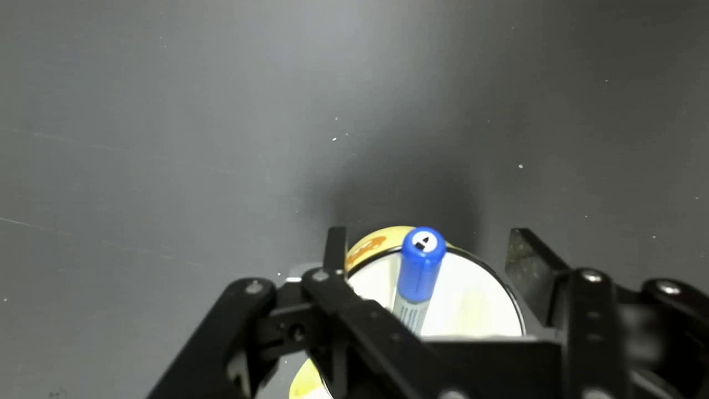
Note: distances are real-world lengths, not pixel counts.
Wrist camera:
Operator: The point at [71, 160] and the point at [493, 315]: distance? A rough figure will do. Reply in plain English.
Robot: The 3D distance between the point at [71, 160] and the point at [493, 315] comes to 27 centimeters.
Operator: How far off is the point at [375, 210] from the point at [370, 348]? A rough figure will do. Reply in plain English.
Robot: The distance from the point at [370, 348] to the point at [375, 210] is 19 centimeters.
Operator: How far from the camera would you say the point at [690, 176] is? A rough figure will do. Reply in plain English.
Robot: The camera sees the point at [690, 176] at a depth of 27 centimeters.
Operator: Based on this photo, what's the distance between the point at [478, 276] and the point at [375, 46]? A rough figure will do. Reply in plain English.
Robot: A straight line from the point at [478, 276] to the point at [375, 46] would be 16 centimeters long.
